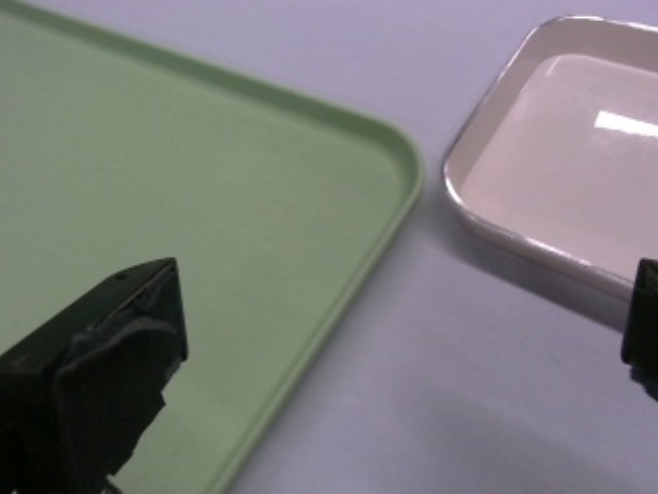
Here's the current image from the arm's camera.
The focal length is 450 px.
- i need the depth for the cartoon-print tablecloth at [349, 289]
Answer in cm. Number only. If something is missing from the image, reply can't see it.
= can't see it
- Say the depth of the white tray at [626, 145]. Answer in cm. Number only. If something is missing from the image, reply can't see it.
= 19.1
